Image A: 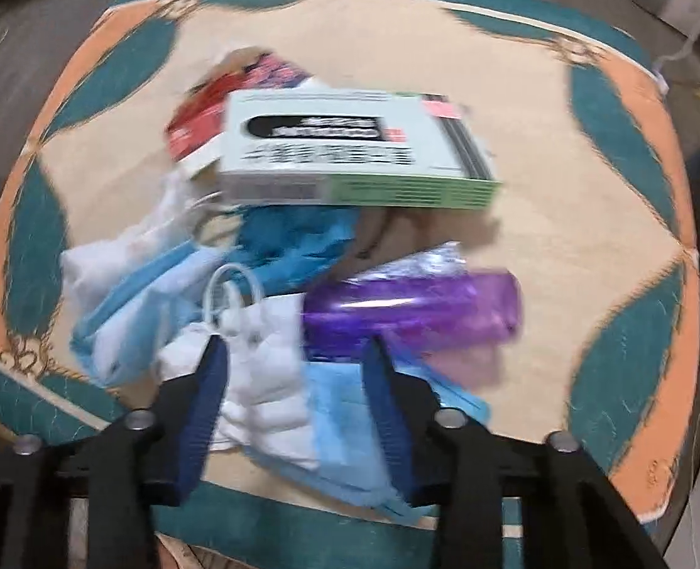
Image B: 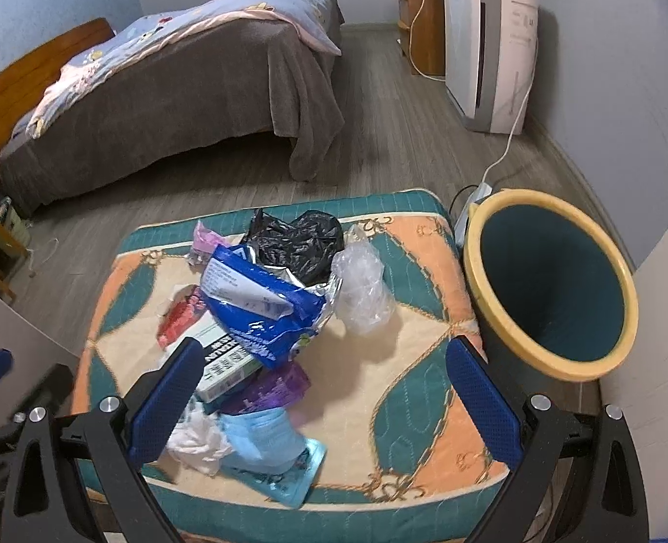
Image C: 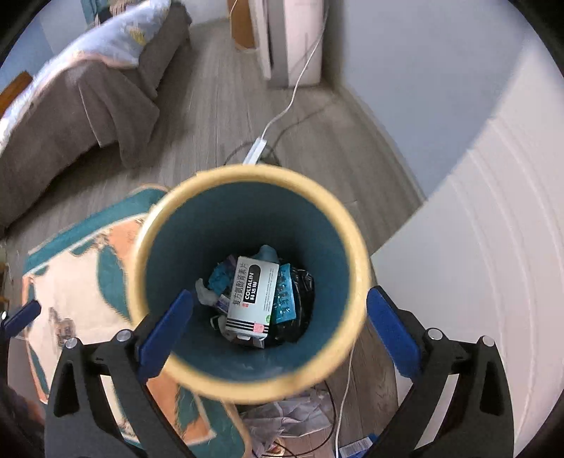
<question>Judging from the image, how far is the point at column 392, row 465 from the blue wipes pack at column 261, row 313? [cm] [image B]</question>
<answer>17.9cm</answer>
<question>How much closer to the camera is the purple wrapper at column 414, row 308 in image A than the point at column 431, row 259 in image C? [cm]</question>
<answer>7.6cm</answer>
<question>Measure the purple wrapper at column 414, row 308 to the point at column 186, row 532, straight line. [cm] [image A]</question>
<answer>15.7cm</answer>
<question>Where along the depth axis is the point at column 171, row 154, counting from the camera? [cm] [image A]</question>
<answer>20.8cm</answer>
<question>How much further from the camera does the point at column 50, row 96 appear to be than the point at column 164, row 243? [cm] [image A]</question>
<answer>5.5cm</answer>
